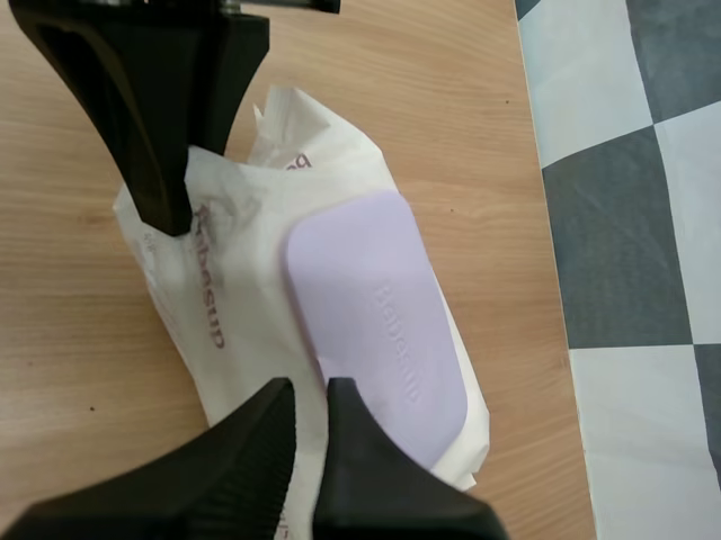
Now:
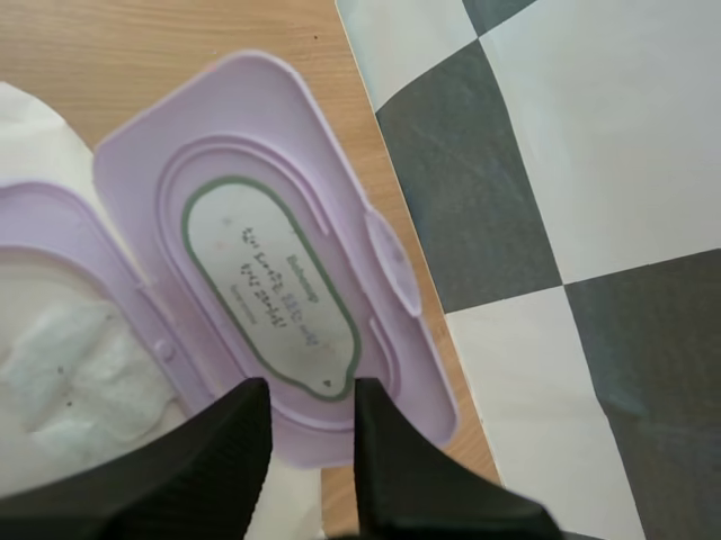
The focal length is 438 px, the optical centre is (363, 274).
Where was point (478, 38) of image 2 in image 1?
[653, 125]
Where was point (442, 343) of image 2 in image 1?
[562, 373]
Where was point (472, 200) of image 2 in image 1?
[617, 256]
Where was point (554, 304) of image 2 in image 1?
[681, 359]
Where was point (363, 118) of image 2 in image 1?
[530, 172]
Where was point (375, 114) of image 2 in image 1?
[542, 170]
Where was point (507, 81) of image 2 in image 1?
[673, 164]
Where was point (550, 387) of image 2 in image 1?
[661, 433]
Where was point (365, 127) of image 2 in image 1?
[531, 179]
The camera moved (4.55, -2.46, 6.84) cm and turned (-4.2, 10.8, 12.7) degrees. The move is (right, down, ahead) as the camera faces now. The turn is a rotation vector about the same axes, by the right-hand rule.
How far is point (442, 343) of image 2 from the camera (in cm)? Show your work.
In image 1: (562, 373)
Lens distortion: small
Without the rotation = (562, 373) rotated by (4.2, -10.8, -12.7) degrees = (480, 301)
Parallax in y = 301 - 343 = -42 px
Pixels from centre = 301 - 274 = 27 px
Depth = (focal length × move down - pixels from centre × move ahead) / parallax = (438 × (-2.46) - 27 × 6.84) / (-42) = (-1077.48 - 184.68) / (-42) = -1262.16 / (-42) = 30.1 cm
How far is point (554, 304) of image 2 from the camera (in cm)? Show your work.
In image 1: (681, 359)
Lens distortion: small
Without the rotation = (681, 359) rotated by (4.2, -10.8, -12.7) degrees = (574, 264)
Parallax in y = 264 - 304 = -40 px
Pixels from centre = 264 - 274 = -10 px
Depth = (focal length × move down - pixels from centre × move ahead) / parallax = (438 × (-2.46) - (-10) × 6.84) / (-40) = (-1077.48 - (-68.4)) / (-40) = -1009.08 / (-40) = 25.2 cm
